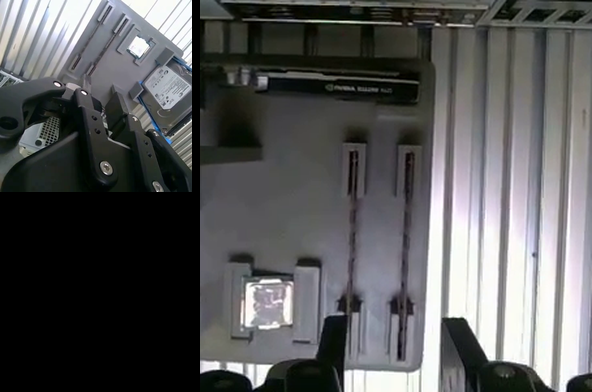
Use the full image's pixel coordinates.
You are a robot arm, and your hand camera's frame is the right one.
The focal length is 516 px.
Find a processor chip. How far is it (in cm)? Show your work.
Pixel: (266, 305)
Endpoints: (267, 276), (267, 330)
Size in the image = 330 − 276 = 54 px
Physical size ≈ 3.7 cm
Depth = focal length × physical size / size in the image = 516 × 3.7 / 54 = 35.4 cm
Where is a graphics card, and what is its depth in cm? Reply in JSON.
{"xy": [268, 77], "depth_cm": 27.8}
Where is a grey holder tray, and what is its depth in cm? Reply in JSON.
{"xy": [284, 206], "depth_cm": 35.4}
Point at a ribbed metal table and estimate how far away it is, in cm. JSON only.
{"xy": [570, 181], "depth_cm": 35.3}
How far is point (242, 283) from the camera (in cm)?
34.8
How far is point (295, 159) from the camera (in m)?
0.35
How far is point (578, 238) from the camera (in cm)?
35.5
